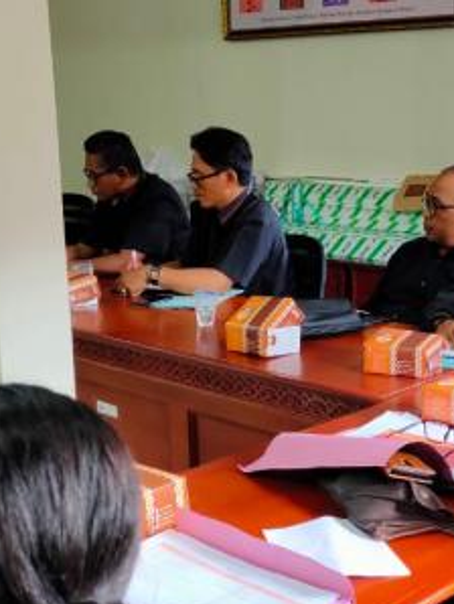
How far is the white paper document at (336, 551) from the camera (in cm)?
142.3
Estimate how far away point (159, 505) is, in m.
1.45
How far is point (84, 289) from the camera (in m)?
3.07
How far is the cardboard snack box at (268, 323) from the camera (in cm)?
246.3
